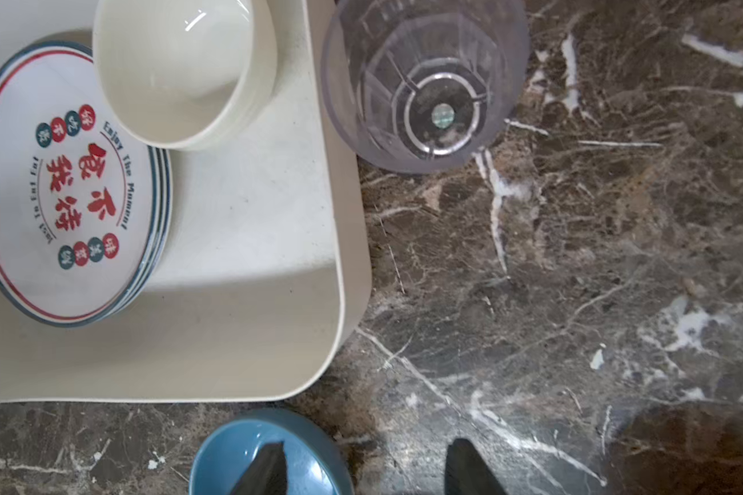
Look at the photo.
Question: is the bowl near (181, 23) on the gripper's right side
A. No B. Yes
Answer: A. No

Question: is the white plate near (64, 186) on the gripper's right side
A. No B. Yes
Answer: A. No

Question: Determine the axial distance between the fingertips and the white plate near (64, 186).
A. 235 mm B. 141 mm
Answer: A. 235 mm

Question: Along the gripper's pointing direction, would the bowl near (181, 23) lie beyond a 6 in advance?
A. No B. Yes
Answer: B. Yes

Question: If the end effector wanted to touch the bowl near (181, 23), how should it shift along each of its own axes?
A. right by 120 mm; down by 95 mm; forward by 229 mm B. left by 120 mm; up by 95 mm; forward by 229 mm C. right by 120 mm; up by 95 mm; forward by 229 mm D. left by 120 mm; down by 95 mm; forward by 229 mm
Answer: B. left by 120 mm; up by 95 mm; forward by 229 mm

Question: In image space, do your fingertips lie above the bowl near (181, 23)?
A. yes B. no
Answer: B. no

